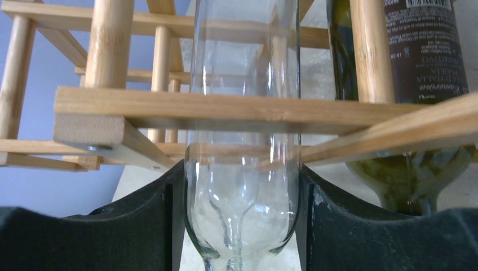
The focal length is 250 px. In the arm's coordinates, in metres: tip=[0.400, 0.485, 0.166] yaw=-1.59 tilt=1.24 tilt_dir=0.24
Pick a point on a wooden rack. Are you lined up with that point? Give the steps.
Wooden rack: at (102, 111)
Where the gripper would land if it went straight down: (240, 164)
Error right in the picture: about 0.015 m, after correcting for the viewing angle (in raw pixels, the point is left of the landing spot)
Error up in the picture: about 0.003 m
Picture right, in the arm's axes = (cos(yaw), sin(yaw)) = (cos(-1.59), sin(-1.59)) = (-0.019, -1.000)
Picture up, in the arm's axes = (-sin(yaw), cos(yaw)) = (1.000, -0.019)
Move = error right * picture right + error up * picture up = 0.015 * (-0.019, -1.000) + 0.003 * (1.000, -0.019) = (0.003, -0.015) m
New position = tip + move = (0.400, 0.485) + (0.003, -0.015) = (0.403, 0.470) m
Length of the move = sqrt(0.003^2 + (-0.015)^2) = 0.015 m
Lined up (within 0.02 m)? 0.015 < 0.02, so yes
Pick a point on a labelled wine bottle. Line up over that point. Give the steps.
Labelled wine bottle: at (407, 178)
Where the gripper would land if it went straight down: (240, 164)
Error right in the picture: about 0.081 m
Error up in the picture: about -0.009 m
Picture right, in the arm's axes = (cos(yaw), sin(yaw)) = (cos(-1.59), sin(-1.59)) = (-0.019, -1.000)
Picture up, in the arm's axes = (-sin(yaw), cos(yaw)) = (1.000, -0.019)
Move = error right * picture right + error up * picture up = 0.081 * (-0.019, -1.000) + (-0.009) * (1.000, -0.019) = (-0.011, -0.081) m
New position = tip + move = (0.400, 0.485) + (-0.011, -0.081) = (0.389, 0.404) m
Length of the move = sqrt((-0.011)^2 + (-0.081)^2) = 0.082 m
Lined up before the move (within 0.02 m)? 0.082 >= 0.02, so no
